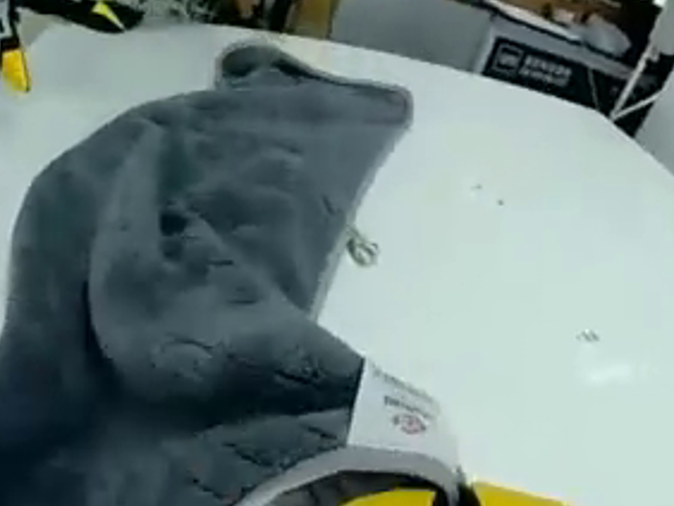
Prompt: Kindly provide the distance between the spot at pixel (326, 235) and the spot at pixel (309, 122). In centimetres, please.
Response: around 18.8 centimetres

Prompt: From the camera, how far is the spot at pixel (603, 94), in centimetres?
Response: around 234.4 centimetres

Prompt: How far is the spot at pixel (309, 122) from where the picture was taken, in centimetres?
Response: around 53.8 centimetres

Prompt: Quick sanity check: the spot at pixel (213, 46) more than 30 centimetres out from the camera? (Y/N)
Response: Y

